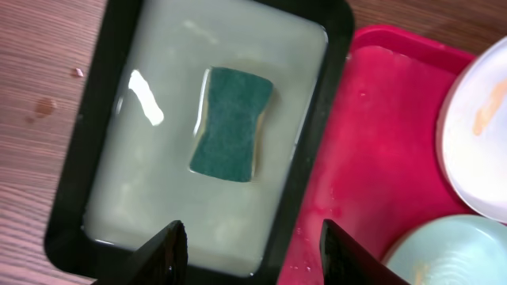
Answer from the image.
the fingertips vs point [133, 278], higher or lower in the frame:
higher
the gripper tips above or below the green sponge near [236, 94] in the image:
below
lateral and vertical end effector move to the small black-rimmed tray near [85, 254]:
left: 15 cm; down: 11 cm
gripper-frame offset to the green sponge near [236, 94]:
left: 1 cm; up: 2 cm; forward: 14 cm
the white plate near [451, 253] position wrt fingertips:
right: 20 cm; down: 14 cm; forward: 11 cm
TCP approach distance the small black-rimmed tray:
8 cm
